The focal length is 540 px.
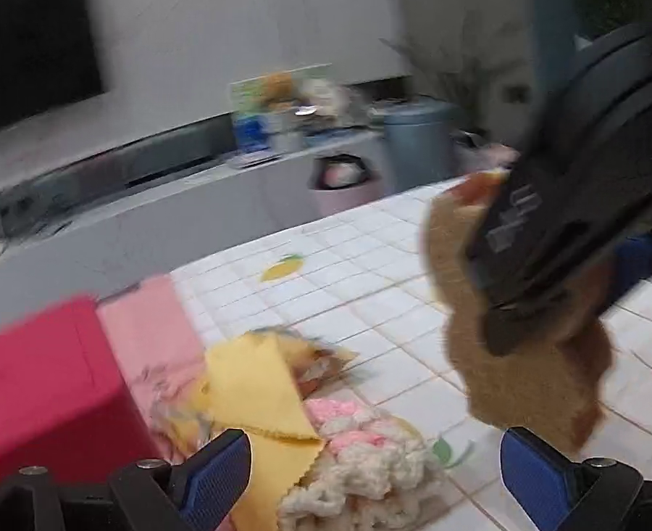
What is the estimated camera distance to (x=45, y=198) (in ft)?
5.71

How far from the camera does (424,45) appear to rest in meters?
2.13

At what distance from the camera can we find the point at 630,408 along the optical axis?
0.25 meters

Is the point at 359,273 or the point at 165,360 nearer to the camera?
the point at 165,360

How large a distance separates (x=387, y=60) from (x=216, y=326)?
1.90 m

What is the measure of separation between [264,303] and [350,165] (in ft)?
3.68

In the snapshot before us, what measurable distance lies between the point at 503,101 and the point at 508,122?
10.3cm

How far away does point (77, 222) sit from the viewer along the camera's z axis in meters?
1.65

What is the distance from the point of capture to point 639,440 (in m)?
0.23

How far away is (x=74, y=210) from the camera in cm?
177.4

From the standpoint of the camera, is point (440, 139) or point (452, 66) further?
point (452, 66)

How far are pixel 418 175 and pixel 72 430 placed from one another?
66.29 inches

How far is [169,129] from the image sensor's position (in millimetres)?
1856

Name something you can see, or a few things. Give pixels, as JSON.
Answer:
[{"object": "sponge", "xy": [524, 368]}, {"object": "yellow cloth", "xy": [264, 397]}]

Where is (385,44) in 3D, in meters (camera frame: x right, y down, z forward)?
(0.225, -0.900, 2.075)

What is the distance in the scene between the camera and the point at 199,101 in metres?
1.87

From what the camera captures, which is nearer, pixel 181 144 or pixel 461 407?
pixel 461 407

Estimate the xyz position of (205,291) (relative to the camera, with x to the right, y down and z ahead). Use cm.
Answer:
(-12.0, 2.4, 53.0)
